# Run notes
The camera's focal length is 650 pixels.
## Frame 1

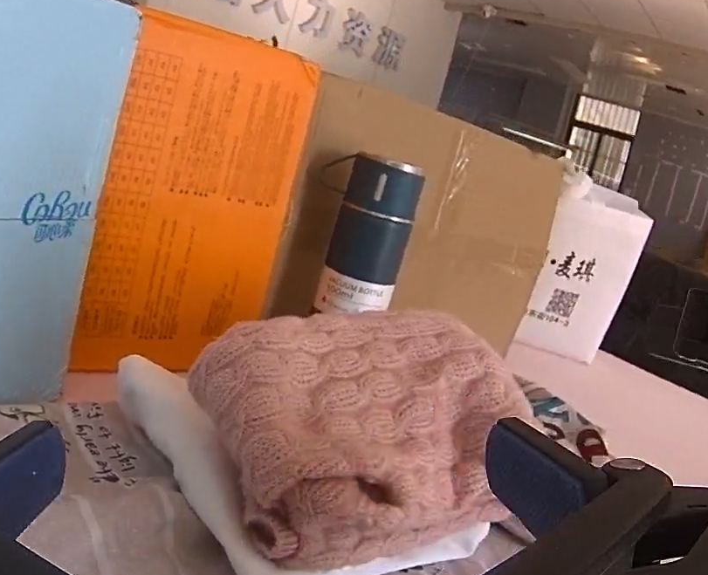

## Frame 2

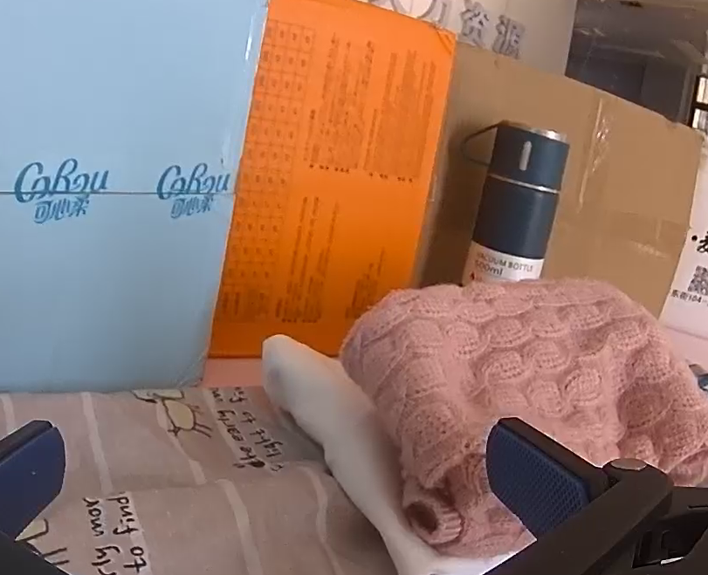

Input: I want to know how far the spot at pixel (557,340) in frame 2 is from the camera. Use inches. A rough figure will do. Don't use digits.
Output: fourteen inches
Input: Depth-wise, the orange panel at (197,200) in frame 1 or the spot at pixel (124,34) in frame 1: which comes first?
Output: the spot at pixel (124,34) in frame 1
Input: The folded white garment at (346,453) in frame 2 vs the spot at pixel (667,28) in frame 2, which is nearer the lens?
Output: the folded white garment at (346,453) in frame 2
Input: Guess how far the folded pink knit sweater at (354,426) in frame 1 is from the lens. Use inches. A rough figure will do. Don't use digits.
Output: thirteen inches
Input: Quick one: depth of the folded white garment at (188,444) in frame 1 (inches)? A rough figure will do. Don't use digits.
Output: fourteen inches
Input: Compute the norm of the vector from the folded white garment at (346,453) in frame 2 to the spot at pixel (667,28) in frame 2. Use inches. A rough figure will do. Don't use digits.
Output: two hundred sixty inches
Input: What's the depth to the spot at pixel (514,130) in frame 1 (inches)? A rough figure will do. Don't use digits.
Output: two hundred forty-seven inches
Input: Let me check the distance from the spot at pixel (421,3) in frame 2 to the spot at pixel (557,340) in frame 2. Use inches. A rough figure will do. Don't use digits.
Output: two hundred three inches
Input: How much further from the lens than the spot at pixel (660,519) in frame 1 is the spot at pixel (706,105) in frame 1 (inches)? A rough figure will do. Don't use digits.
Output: two hundred eighteen inches
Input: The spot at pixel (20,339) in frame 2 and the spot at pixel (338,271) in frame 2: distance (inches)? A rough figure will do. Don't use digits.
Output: eleven inches
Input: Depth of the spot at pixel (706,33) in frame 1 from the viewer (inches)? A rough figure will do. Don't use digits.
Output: one hundred seventy inches
